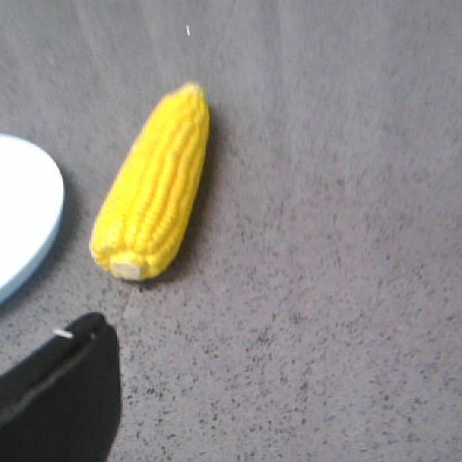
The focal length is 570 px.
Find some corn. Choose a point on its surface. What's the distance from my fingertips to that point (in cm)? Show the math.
Where the fingertips would meet: at (305, 350), depth ≈ 11.7 cm
Corn: at (145, 212), depth ≈ 33.6 cm
Ahead = object depth − fingertip depth = 33.6 − 11.7 = 21.9 cm
Right of the fingertips ≈ -8.8 cm
Down from the fingertips ≈ -2.0 cm
Distance = √(ahead² + right² + down²) = √(21.9² + (-8.8)² + (-2.0)²) = 23.7 cm
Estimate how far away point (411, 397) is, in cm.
29.2
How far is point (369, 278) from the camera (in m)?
0.346
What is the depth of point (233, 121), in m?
0.465
